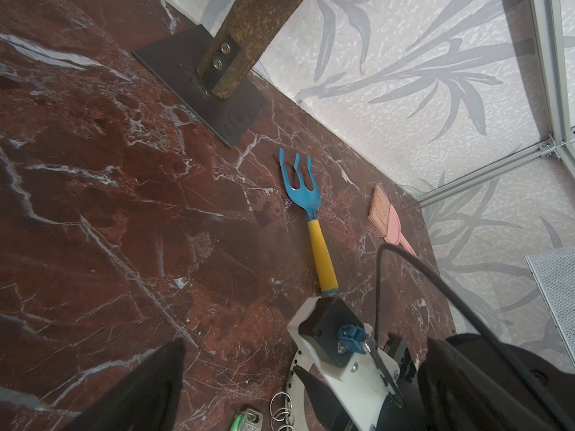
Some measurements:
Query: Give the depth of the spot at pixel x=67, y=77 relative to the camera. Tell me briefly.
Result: The spot at pixel x=67, y=77 sits 238 mm from the camera.
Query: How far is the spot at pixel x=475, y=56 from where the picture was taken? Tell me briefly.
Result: The distance between the lens and the spot at pixel x=475, y=56 is 463 mm.
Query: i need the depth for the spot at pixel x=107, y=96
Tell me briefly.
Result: From the viewpoint of this photo, the spot at pixel x=107, y=96 is 255 mm away.
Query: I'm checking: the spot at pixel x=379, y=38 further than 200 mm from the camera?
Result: yes
